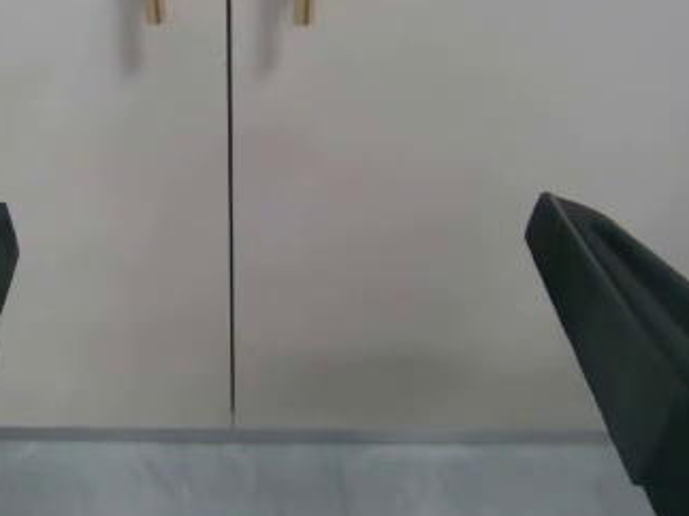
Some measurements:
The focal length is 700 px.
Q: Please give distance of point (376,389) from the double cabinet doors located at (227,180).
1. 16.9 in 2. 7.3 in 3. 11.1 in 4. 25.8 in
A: 3
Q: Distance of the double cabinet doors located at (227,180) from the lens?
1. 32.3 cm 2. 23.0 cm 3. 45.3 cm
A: 3
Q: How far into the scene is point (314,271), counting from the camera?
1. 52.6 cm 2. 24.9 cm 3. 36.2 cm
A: 1
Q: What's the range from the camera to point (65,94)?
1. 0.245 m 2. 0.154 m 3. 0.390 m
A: 3
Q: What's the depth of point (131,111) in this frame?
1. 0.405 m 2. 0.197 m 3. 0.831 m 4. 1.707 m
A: 1
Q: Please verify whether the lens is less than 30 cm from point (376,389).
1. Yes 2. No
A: 2
